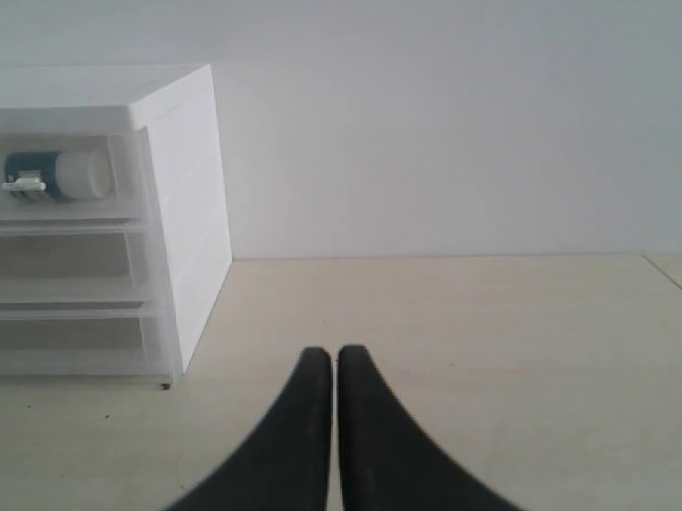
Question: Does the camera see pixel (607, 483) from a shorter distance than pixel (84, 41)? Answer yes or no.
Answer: yes

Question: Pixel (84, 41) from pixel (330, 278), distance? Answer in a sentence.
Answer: Pixel (330, 278) lies at a distance from pixel (84, 41) of about 367 millimeters.

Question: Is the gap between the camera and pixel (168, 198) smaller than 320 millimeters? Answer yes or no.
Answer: no

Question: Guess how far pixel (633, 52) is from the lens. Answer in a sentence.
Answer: The range from the camera to pixel (633, 52) is 581 millimeters.

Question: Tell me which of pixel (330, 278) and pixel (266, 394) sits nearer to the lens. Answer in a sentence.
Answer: Between pixel (330, 278) and pixel (266, 394), the lens is nearest to pixel (266, 394).

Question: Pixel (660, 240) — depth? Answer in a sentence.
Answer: From the look of it, pixel (660, 240) is 673 millimeters from the camera.

